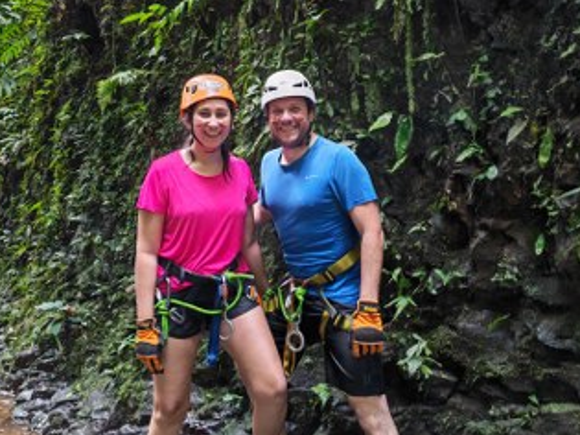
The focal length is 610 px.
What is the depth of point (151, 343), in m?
2.183
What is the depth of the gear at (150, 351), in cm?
223.0
